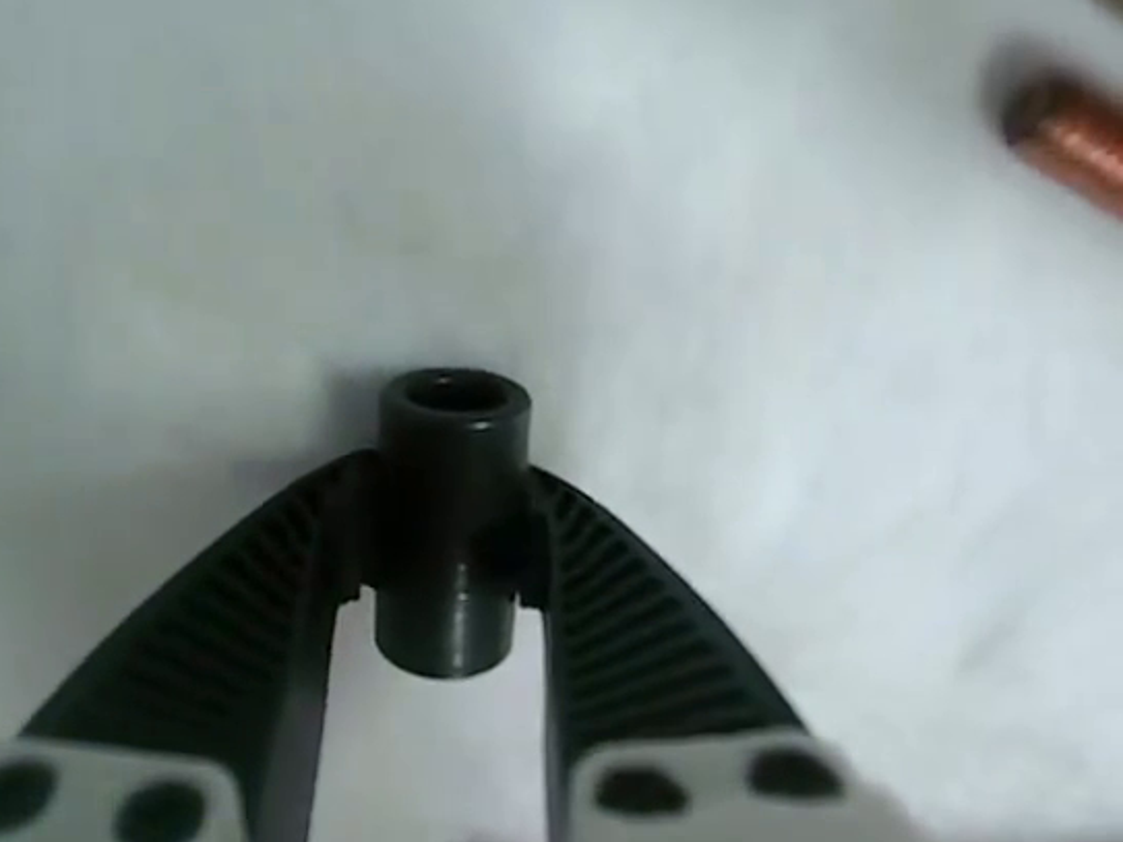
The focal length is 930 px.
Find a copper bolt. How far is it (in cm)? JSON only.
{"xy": [1066, 135], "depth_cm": 11.3}
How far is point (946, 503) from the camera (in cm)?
13.9
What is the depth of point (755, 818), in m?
0.068
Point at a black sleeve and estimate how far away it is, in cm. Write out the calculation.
Position in the image: (456, 530)
Edge pixels: (447, 678), (460, 370)
Apparent size = sqrt((460 - 447)^2 + (678 - 370)^2) = 308 px
Actual size: about 4.2 cm
Distance from the camera = focal length * actual size / apparent size = 930 * 4.2 / 308 = 12.7 cm
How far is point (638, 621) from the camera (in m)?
0.096
